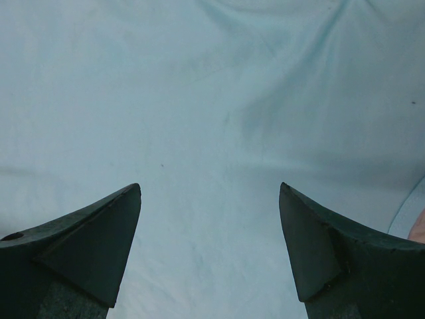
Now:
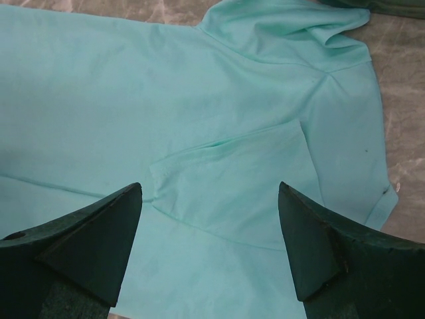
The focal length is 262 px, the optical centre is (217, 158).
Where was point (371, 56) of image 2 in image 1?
out of view
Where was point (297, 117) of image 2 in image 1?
[310, 65]
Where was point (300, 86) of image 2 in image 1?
[313, 18]
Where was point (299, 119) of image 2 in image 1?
[313, 67]
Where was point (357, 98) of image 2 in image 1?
[401, 23]
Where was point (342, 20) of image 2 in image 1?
out of view
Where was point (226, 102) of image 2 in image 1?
[218, 53]
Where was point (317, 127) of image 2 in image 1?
[337, 75]
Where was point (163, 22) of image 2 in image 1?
out of view
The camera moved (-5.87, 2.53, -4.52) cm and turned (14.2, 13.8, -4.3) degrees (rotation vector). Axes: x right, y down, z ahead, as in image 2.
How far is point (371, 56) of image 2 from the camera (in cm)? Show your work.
In image 1: out of view, so can't triangulate
Depth by eye ≈ 26.0 cm
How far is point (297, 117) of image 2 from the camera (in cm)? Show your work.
In image 1: (310, 65)
Lens distortion: small
Without the rotation = (310, 65) rotated by (-14.2, -13.8, 4.3) degrees = (244, 141)
Parallax in x = 244 − 297 = -53 px
Pixels from centre = 244 − 217 = 27 px
Depth = (focal length × move right − pixels from centre × move ahead) / parallax = (262 × (-5.87) − 27 × (-4.52)) / (-53) = (-1537.94 − (-122.04)) / (-53) = -1415.9 / (-53) = 26.7 cm
